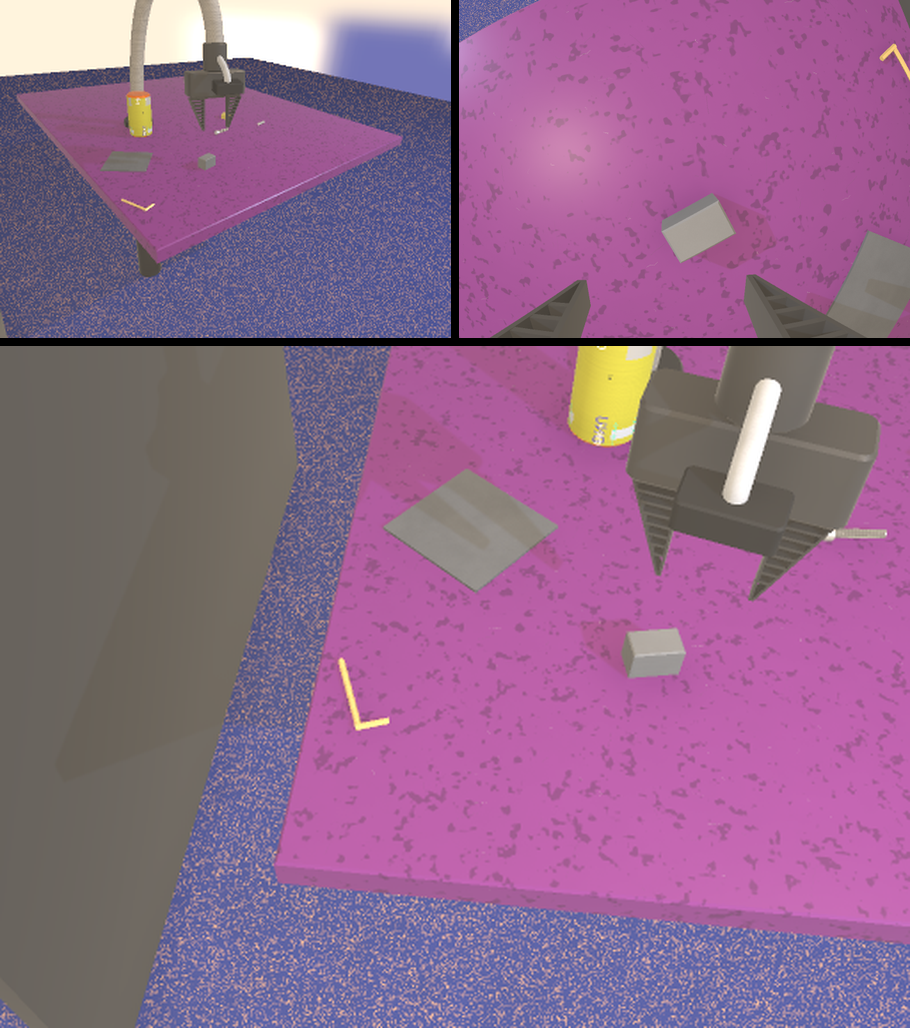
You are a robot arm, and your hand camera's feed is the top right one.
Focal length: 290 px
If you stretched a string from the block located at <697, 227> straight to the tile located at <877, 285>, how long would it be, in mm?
Approximately 191 millimeters
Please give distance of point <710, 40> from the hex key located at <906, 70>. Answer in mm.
Approximately 177 millimeters
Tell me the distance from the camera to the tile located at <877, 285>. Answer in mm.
Approximately 214 millimeters
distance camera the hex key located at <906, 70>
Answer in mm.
Approximately 196 millimeters
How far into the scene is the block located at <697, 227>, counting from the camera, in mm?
Approximately 172 millimeters
